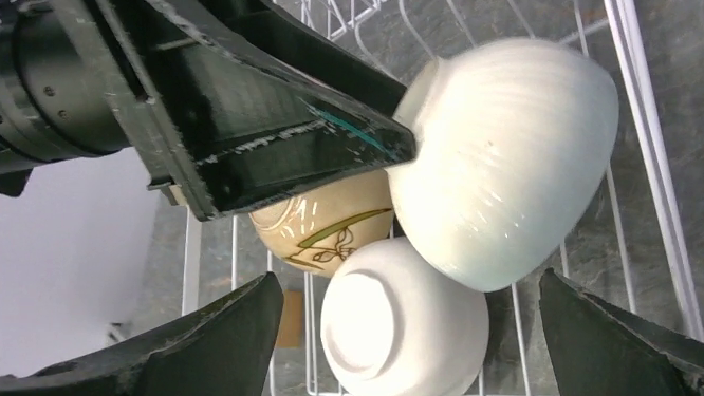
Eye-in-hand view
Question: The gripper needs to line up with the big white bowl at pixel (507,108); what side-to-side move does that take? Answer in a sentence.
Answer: Relative to the jaws, the side-to-side position of the big white bowl at pixel (507,108) is 0.035 meters to the right.

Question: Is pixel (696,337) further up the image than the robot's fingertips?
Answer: No.

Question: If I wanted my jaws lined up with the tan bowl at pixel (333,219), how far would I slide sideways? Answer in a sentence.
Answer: Compared with the fingertips, the tan bowl at pixel (333,219) sits off to the side by 0.050 meters to the left.

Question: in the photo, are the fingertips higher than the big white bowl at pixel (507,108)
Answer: No.

